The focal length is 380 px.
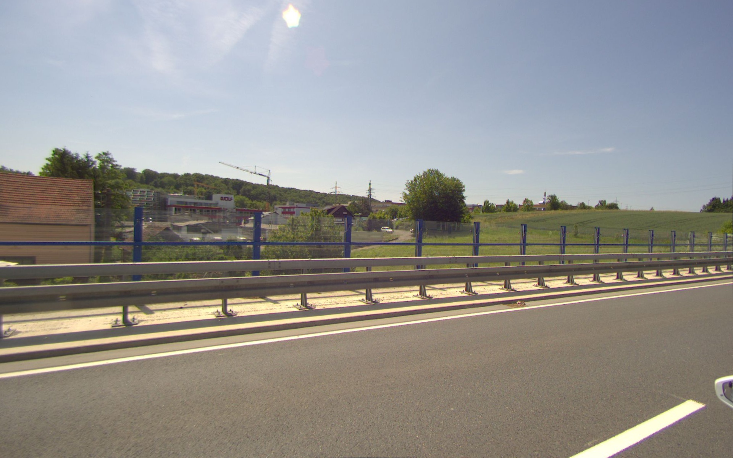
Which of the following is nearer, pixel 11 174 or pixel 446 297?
pixel 446 297

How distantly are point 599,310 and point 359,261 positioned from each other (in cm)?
477

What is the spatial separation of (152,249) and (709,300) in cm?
4104

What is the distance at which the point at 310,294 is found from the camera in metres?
7.24

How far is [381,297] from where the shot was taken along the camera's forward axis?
24.0 feet

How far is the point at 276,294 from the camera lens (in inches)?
279

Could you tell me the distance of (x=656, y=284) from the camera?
11.2 metres

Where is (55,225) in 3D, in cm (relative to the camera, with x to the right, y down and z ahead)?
(-3592, -69, 4297)

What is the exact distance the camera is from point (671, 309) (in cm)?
742

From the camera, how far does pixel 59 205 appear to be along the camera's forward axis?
43.9 m

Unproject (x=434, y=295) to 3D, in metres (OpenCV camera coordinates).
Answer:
(1.33, 1.26, 7.70)

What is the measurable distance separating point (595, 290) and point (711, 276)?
765 centimetres

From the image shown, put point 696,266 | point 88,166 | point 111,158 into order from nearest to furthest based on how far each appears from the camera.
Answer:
point 696,266 < point 88,166 < point 111,158

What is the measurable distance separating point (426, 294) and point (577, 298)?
3468 millimetres

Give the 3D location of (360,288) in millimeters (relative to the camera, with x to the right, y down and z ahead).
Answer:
(-180, 1165, 8064)

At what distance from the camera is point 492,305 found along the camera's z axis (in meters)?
7.36

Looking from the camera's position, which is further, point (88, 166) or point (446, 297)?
point (88, 166)

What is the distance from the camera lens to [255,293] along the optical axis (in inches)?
274

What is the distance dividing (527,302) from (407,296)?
2594 mm

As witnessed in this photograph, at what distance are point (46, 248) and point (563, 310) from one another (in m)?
53.7

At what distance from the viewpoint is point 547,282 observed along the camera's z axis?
994 cm

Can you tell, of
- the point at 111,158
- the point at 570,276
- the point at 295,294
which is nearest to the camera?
the point at 295,294

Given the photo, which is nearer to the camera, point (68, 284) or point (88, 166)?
point (68, 284)
